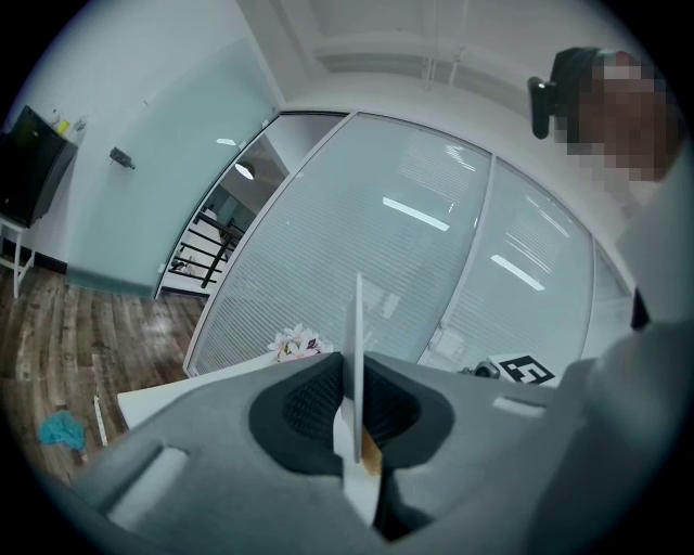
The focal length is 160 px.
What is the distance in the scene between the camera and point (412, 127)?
90.9cm

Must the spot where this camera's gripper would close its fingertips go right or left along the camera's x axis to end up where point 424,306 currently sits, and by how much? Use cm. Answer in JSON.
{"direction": "right", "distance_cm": 32.5}

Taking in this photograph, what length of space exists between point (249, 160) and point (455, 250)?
390.8 centimetres

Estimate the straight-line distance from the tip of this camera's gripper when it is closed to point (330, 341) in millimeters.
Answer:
631

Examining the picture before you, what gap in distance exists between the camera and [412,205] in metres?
0.77

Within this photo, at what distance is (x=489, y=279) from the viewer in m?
0.62

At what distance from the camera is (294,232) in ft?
2.75

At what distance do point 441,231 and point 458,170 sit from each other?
0.47 metres

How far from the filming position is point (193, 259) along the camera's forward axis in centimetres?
162.4

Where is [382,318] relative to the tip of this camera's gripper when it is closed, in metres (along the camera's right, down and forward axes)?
(0.144, 0.136, 0.563)

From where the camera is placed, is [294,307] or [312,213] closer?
[294,307]

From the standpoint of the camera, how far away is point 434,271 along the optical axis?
67.8 centimetres

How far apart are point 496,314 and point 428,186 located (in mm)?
728

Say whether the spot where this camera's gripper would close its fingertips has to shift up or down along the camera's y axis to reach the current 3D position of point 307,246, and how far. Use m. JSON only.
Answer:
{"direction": "up", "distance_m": 0.191}

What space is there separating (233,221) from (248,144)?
3.12 m

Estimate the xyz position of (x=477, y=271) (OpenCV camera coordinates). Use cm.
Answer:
(60.3, -1.0, 63.6)

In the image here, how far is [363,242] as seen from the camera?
763 mm

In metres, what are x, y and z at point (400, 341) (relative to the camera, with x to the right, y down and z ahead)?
(0.226, 0.286, 0.637)

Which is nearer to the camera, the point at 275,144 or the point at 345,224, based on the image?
the point at 345,224

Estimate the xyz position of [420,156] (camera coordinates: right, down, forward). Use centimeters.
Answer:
(45.4, -72.4, 83.4)

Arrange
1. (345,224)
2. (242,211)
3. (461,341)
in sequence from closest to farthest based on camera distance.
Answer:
(461,341) → (345,224) → (242,211)

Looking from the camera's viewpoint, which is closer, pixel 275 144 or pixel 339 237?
pixel 339 237

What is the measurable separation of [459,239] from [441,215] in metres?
0.15

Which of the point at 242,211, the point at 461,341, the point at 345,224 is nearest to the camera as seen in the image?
the point at 461,341

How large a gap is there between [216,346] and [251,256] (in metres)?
0.58

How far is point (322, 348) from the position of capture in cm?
39.3

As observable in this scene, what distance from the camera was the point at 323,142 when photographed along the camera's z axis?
0.98 m
